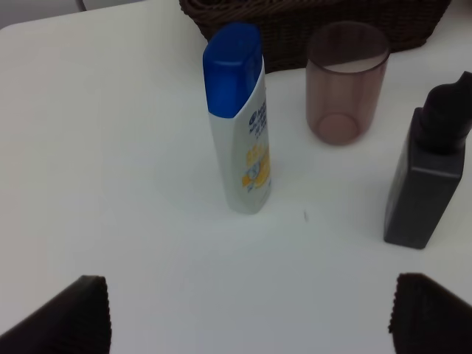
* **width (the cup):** 2.7 inches.
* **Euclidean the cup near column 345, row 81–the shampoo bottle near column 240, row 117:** 4.4 inches.
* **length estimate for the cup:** 4.6 inches.
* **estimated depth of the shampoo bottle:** 12.5 inches.
